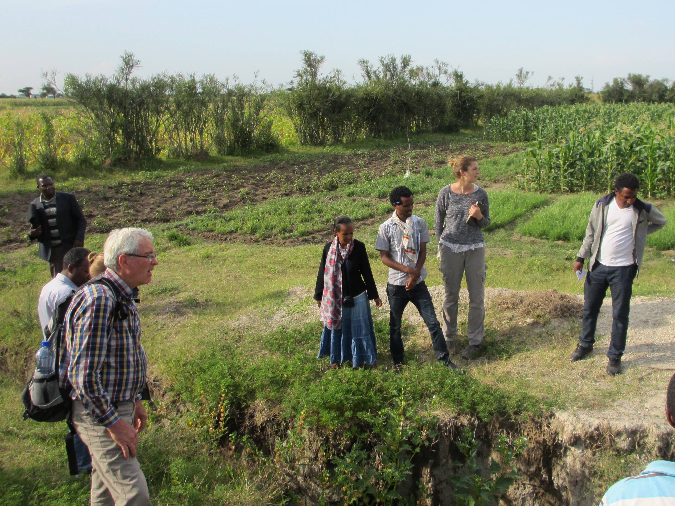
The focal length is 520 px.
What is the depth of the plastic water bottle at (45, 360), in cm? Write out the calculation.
Opposite edges: (43, 340), (44, 376)
Actual size ≈ 18.8 cm
Size in pixels = √((44 - 43)² + (376 - 340)²) = 36 px
Depth = focal length × actual size / size in pixels = 520 × 18.8 / 36 = 271.6 cm
